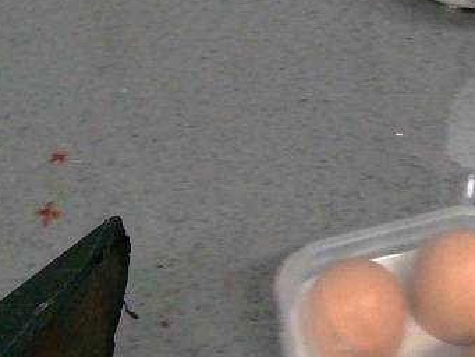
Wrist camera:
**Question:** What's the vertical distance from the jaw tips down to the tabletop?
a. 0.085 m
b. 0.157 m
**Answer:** b. 0.157 m

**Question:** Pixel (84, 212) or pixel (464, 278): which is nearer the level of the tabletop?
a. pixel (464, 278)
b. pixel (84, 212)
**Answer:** b. pixel (84, 212)

